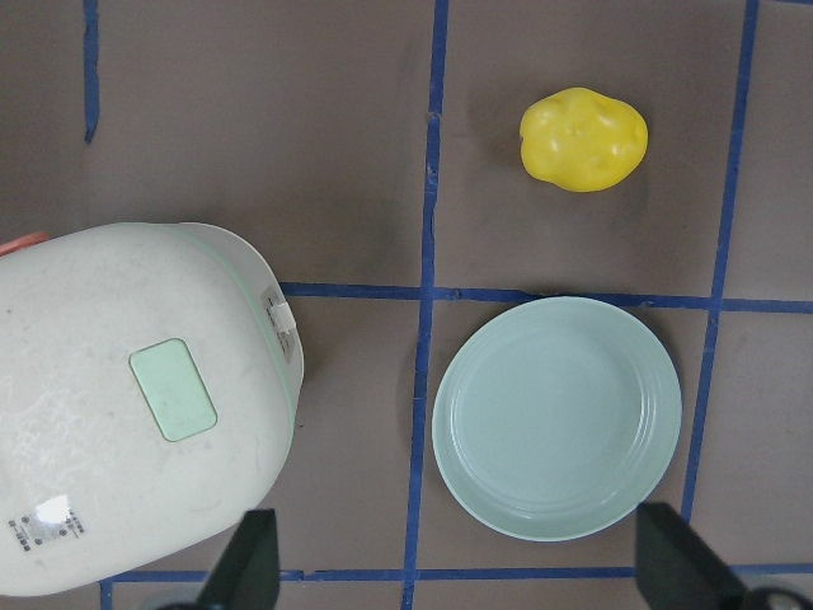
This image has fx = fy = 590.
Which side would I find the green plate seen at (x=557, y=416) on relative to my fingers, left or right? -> right
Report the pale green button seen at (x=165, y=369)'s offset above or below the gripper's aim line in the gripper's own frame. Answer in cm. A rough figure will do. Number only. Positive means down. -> -2
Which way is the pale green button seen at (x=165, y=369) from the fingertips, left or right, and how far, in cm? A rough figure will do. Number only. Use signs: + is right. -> -12
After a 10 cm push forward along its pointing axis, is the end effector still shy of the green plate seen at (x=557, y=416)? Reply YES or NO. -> YES
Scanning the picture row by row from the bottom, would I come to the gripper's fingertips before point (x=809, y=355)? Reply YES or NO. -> YES
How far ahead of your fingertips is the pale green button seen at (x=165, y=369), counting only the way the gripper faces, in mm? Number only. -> 106
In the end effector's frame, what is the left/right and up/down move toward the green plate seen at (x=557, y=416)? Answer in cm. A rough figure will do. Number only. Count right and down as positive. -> 11, 6
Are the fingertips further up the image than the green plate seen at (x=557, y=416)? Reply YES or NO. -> NO
